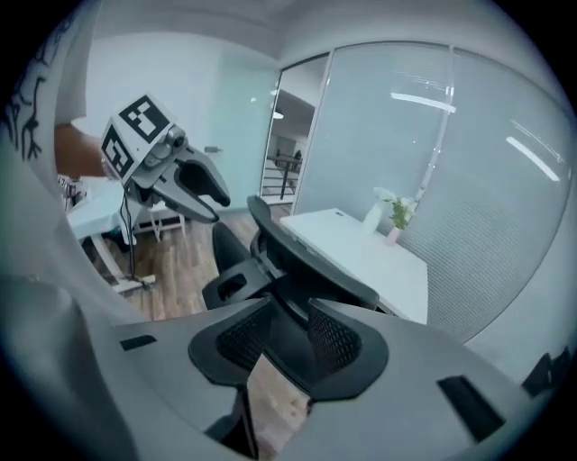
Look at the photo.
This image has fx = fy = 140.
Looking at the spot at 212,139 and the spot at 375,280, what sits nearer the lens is the spot at 375,280.
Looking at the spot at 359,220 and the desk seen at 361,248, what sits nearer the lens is the desk seen at 361,248.
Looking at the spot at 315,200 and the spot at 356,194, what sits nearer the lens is the spot at 356,194.
